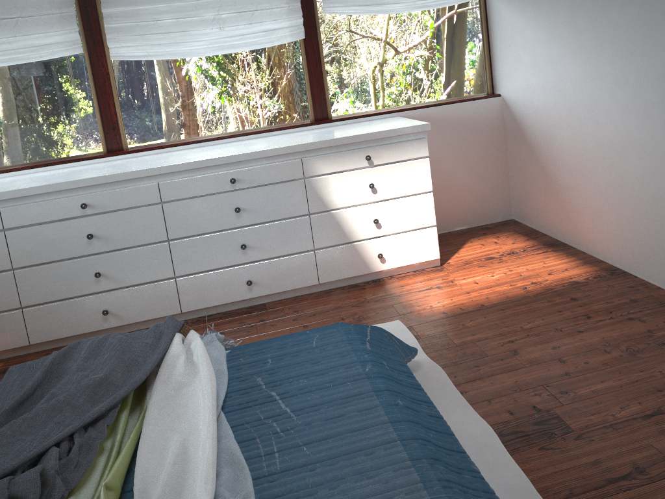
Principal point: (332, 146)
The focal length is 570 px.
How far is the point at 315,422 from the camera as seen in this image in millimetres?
1624

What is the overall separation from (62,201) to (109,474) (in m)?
1.82

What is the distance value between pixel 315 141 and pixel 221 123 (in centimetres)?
88

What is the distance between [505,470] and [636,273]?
165 centimetres

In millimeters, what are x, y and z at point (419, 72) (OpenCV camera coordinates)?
(612, -523, 3998)

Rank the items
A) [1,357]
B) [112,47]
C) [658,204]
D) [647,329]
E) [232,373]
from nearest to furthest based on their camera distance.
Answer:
[232,373] < [647,329] < [658,204] < [1,357] < [112,47]

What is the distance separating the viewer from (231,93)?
3737 millimetres

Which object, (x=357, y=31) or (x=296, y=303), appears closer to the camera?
(x=296, y=303)

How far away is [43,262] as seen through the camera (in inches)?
115

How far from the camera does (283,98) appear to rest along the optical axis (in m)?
3.82

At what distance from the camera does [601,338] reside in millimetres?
2416

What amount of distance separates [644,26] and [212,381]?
240 cm

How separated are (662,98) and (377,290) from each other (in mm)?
1744

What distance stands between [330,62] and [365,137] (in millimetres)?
844

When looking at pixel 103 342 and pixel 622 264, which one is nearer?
pixel 103 342

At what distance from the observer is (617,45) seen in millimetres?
2827

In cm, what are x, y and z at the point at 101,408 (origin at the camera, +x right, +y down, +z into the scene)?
(-65, 74, 160)

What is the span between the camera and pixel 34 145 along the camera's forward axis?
3.52 metres

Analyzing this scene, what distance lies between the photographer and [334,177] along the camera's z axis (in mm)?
3212

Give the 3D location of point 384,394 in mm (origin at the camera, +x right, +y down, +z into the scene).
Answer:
(157, 753, 1722)

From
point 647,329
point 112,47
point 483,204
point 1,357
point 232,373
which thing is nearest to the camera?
point 232,373

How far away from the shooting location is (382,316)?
2892 mm
